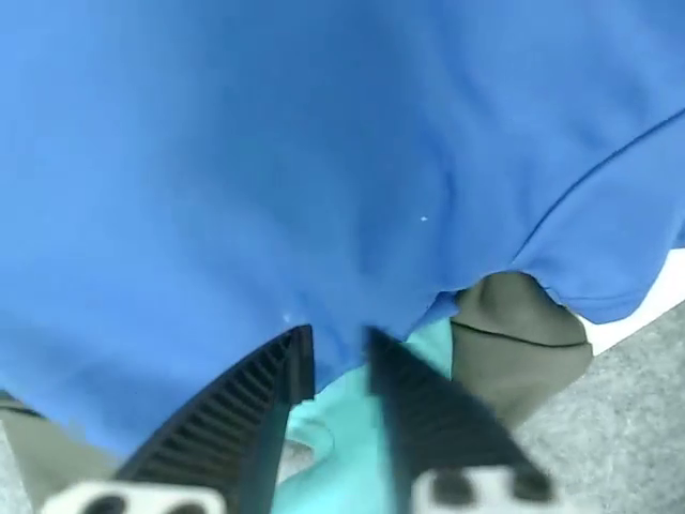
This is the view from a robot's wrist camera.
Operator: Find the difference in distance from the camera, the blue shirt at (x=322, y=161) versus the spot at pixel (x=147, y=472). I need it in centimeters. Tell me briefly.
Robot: 6.1 cm more distance.
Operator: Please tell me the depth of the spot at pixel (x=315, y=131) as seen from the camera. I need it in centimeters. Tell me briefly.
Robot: The spot at pixel (x=315, y=131) sits about 13.8 cm away.
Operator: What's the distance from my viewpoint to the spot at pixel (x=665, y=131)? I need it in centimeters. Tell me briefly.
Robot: I'd say 13.5 cm.
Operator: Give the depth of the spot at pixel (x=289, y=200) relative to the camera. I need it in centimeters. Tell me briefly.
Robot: I'd say 14.5 cm.
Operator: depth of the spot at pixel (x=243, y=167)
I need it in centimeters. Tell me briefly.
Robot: Close to 14.1 cm.
